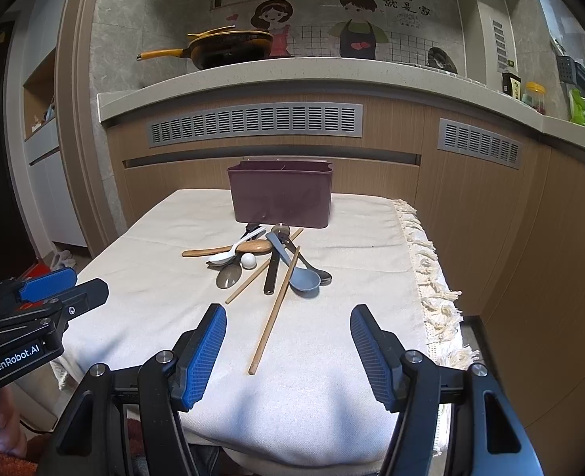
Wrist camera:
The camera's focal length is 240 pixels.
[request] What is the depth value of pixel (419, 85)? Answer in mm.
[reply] I'd say 408 millimetres.
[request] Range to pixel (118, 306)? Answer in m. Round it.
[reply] It's about 0.26 metres away.
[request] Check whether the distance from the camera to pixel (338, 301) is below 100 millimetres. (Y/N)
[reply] N
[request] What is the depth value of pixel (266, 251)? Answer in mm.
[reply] Close to 375 millimetres.
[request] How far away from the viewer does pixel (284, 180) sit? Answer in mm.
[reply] Estimated at 404 millimetres.
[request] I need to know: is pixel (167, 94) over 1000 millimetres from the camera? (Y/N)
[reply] N
